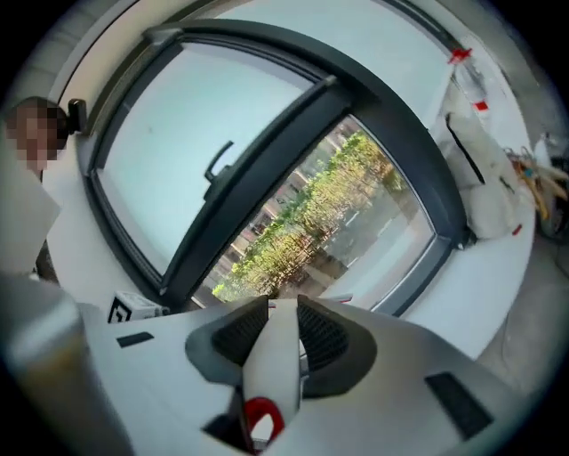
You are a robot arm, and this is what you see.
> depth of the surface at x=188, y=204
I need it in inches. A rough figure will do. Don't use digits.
Fourteen inches.
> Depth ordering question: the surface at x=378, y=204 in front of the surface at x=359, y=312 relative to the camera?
No.
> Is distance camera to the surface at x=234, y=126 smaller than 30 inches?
Yes.
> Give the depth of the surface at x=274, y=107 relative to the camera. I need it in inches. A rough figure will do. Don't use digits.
Twelve inches.
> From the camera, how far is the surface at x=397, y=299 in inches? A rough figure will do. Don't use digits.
Fifteen inches.
